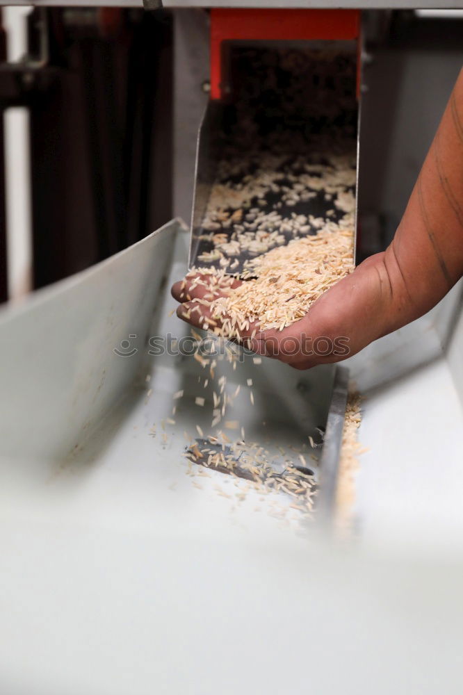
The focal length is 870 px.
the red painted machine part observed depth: 74 cm
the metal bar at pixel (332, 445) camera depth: 64 cm
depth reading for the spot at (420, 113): 96 cm
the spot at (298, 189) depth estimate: 83 cm
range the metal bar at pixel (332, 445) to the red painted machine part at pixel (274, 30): 36 cm
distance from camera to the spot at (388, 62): 95 cm
